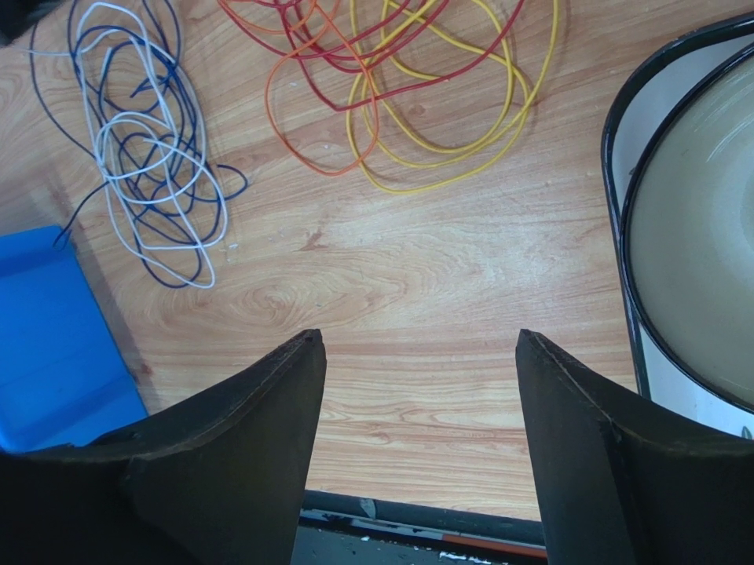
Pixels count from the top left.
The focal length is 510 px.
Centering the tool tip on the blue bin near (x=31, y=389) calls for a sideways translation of 32 centimeters left.
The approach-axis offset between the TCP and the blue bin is 11 centimeters.
